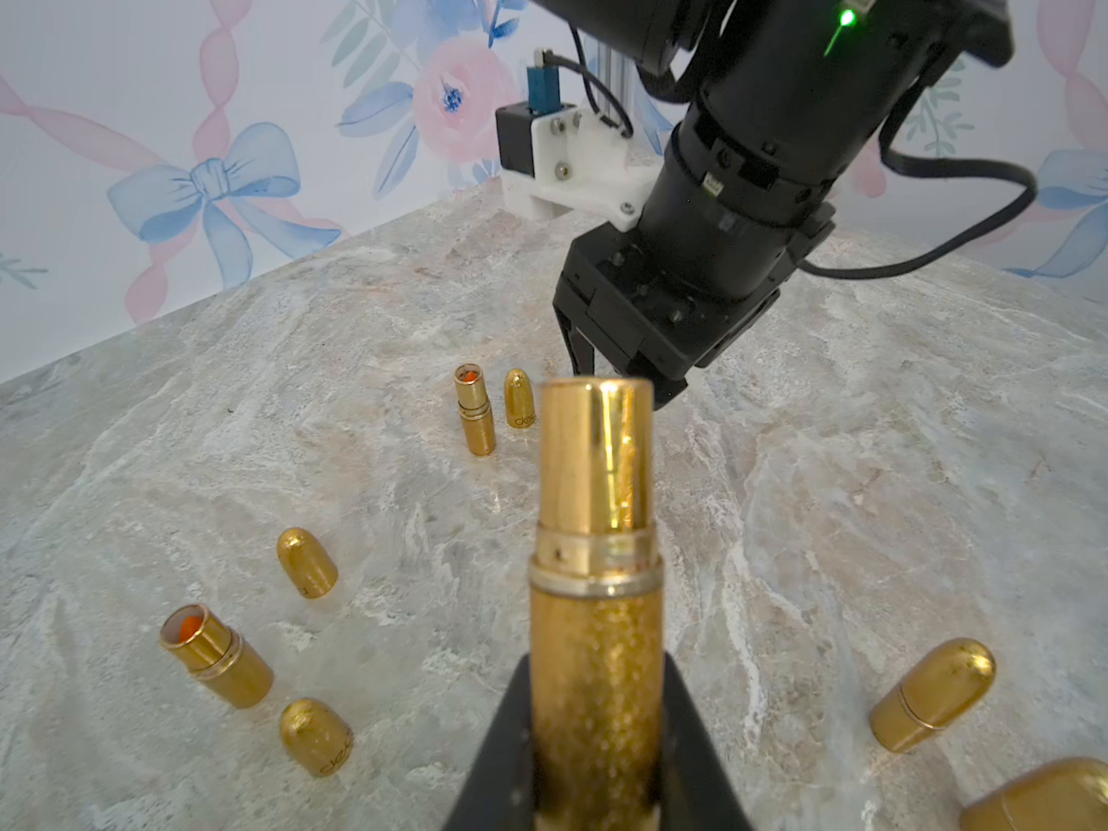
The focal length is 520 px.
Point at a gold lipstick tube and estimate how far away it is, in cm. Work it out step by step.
Pixel: (594, 564)
Edge pixels: (531, 604), (662, 603)
Apparent size = sqrt((662 - 531)**2 + (604 - 603)**2) = 131 px
Physical size ~ 1.8 cm
Depth = focal length * physical size / apparent size = 520 * 1.8 / 131 = 7.1 cm
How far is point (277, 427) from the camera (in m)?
0.35
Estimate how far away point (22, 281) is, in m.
0.38
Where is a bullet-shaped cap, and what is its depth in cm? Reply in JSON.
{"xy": [313, 730], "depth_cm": 19.7}
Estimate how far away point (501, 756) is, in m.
0.07
